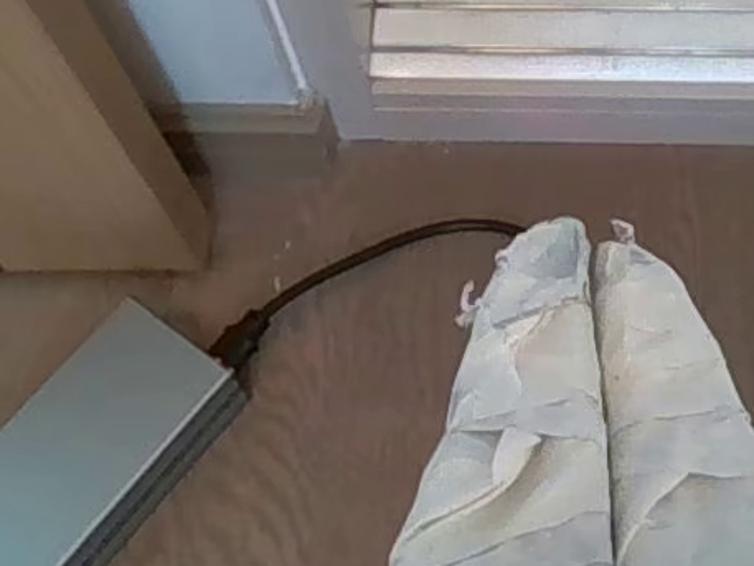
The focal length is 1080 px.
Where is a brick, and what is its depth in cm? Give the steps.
Pixel: (75, 464)
Edges: (13, 414), (139, 524)
Apparent size = sqrt((139 - 13)**2 + (524 - 414)**2) = 167 px
Real size ~ 11.2 cm
Depth = focal length * real size / apparent size = 1080 * 11.2 / 167 = 72.4 cm
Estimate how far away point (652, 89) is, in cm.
80.3
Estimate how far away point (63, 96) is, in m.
0.59
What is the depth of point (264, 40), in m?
0.73
